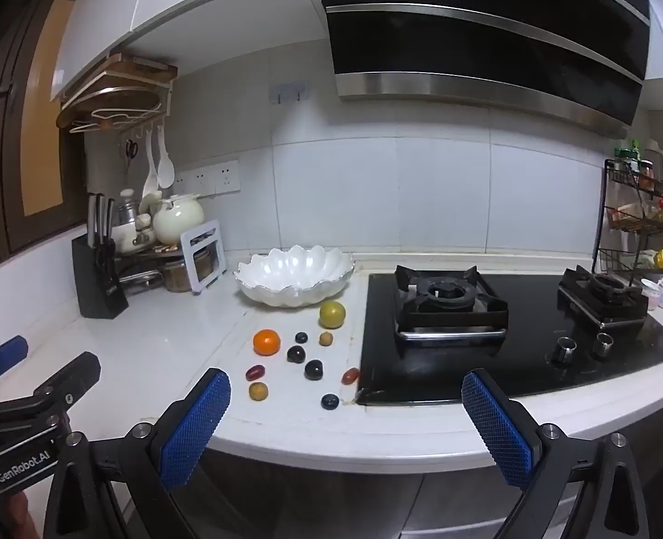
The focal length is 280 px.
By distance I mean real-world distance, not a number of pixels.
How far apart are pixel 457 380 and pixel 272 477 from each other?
294 mm

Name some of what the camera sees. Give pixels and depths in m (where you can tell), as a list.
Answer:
- knife block (99, 281)
- kettle (178, 220): 0.675 m
- empty white scalloped bowl (295, 275): 0.743 m
- white counter (157, 337): 0.505 m
- range hood (480, 38)
- green round fruit (332, 314): 0.495 m

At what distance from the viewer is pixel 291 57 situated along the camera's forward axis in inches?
24.13

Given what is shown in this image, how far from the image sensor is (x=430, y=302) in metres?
0.483

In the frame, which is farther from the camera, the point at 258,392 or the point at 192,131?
the point at 192,131

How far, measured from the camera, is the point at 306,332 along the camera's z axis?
50.8cm

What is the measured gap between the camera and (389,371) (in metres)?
0.380

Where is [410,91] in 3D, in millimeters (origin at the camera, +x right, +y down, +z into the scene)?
(171, -403, 531)

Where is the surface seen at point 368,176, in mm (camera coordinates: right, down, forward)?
(94, -244, 710)

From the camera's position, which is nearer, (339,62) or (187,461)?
(187,461)

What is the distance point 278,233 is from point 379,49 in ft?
1.834

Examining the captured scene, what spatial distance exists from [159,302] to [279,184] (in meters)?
0.463

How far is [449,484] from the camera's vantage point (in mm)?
264

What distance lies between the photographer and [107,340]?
19.10 inches

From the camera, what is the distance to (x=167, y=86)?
58.4 centimetres

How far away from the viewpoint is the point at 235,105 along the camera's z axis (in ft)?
2.243

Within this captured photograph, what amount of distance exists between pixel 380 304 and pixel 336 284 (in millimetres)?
99

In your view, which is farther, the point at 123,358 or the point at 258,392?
the point at 123,358
